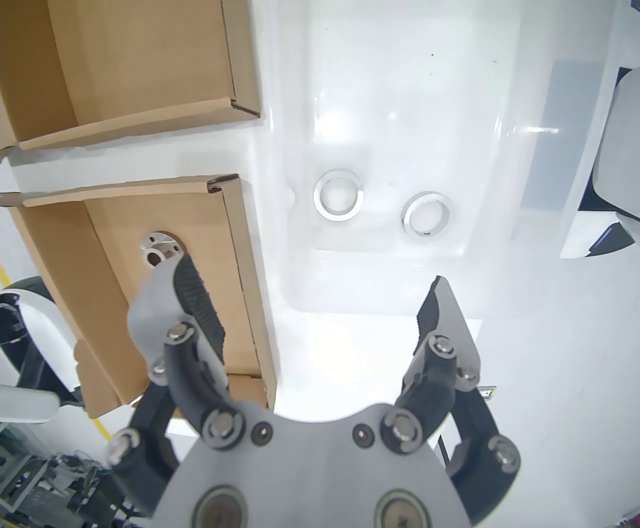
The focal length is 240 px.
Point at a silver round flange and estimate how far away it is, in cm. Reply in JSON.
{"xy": [345, 176], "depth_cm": 22.3}
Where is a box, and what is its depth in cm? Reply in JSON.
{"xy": [96, 70], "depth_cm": 21.0}
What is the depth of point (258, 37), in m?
0.192
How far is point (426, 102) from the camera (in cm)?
20.1
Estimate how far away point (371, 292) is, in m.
0.290
